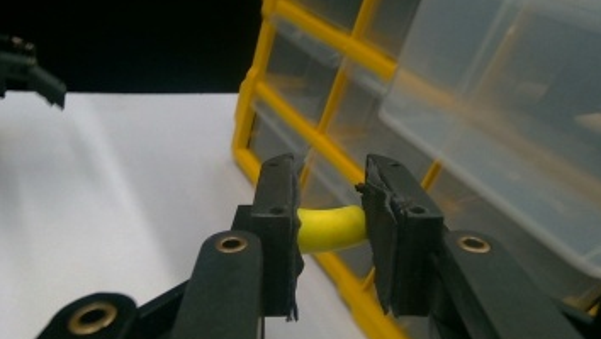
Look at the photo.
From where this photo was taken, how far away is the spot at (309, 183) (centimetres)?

approximately 39.1 centimetres

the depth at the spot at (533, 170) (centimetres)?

approximately 13.6 centimetres

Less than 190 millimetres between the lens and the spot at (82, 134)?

no

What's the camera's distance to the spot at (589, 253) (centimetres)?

approximately 12.5 centimetres

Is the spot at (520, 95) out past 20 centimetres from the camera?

no

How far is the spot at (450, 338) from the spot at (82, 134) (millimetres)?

approximately 488 millimetres

